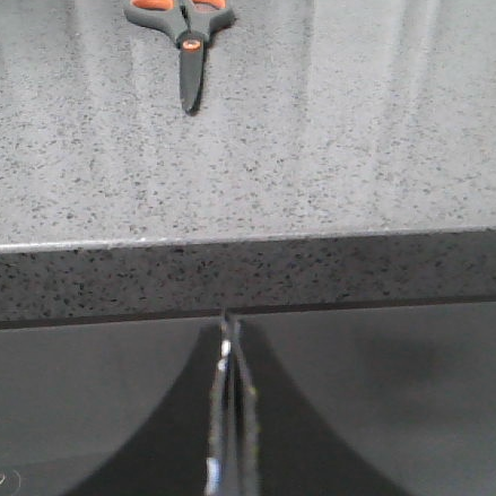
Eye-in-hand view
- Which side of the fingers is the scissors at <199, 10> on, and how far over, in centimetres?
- 2.1 centimetres left
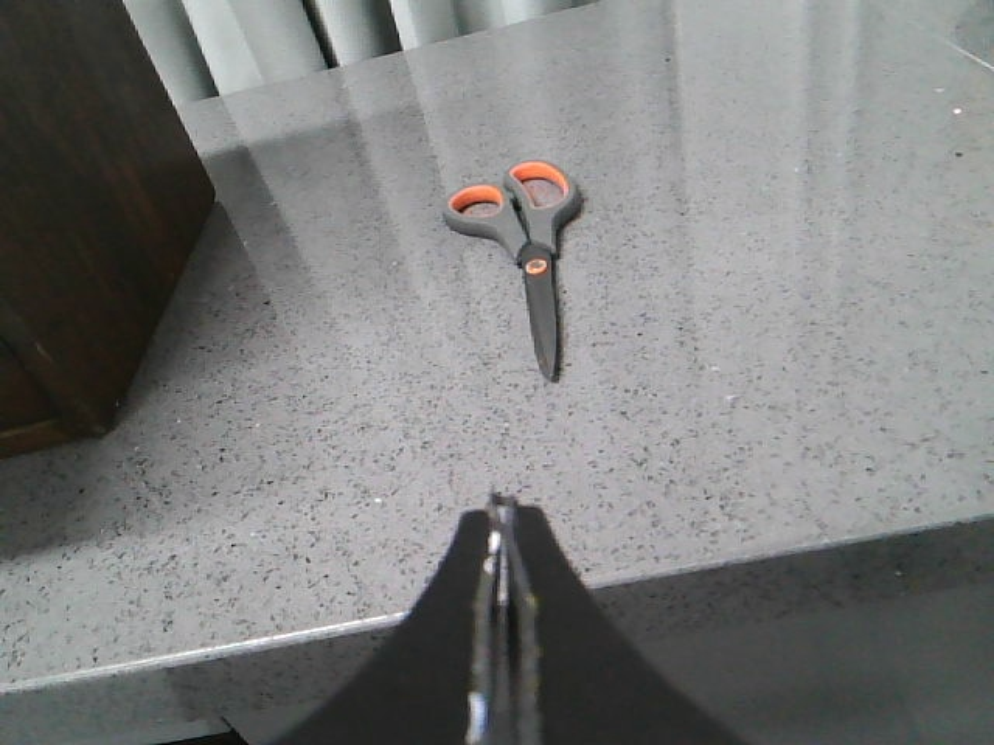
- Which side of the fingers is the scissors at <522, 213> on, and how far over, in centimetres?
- 1.5 centimetres right
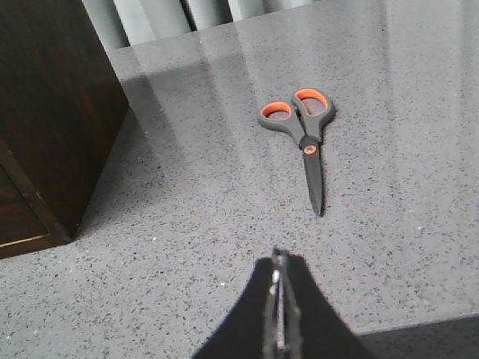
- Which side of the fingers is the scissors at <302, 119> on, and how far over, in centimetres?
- 2.6 centimetres right
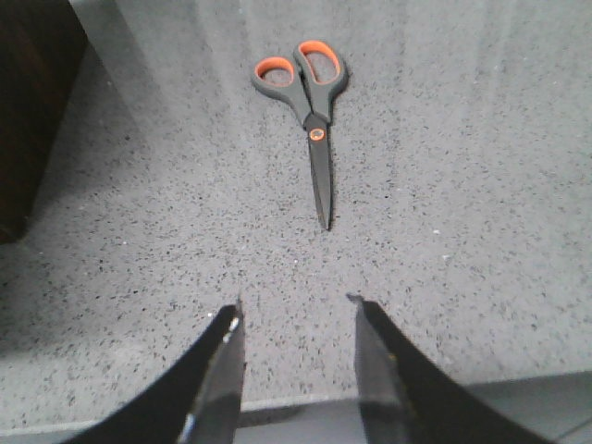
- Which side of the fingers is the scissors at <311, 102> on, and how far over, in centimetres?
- 1.2 centimetres right
